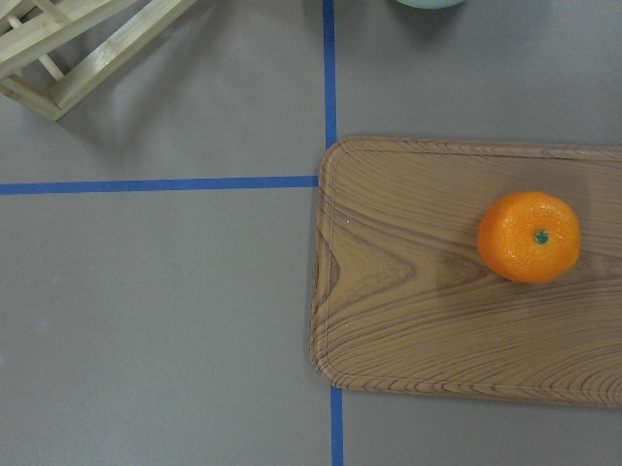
Query: Estimate the camera's range to the spot at pixel (x=436, y=187). No need to be exact. Tell me briefly.
Result: 0.39m.
Query: Depth estimate for the spot at pixel (x=265, y=397), please. No need to be exact. Tell me briefly.
Result: Depth: 0.39m.
Query: How far from the spot at pixel (x=33, y=343) is the spot at pixel (x=194, y=20)? No need to be exact. Tell me briefly.
Result: Somewhere around 0.33m.
Query: What's the length of the vector from the spot at pixel (x=249, y=252) to the spot at pixel (x=543, y=148)? No need to be exact. Tell me briefly.
Result: My estimate is 0.27m.
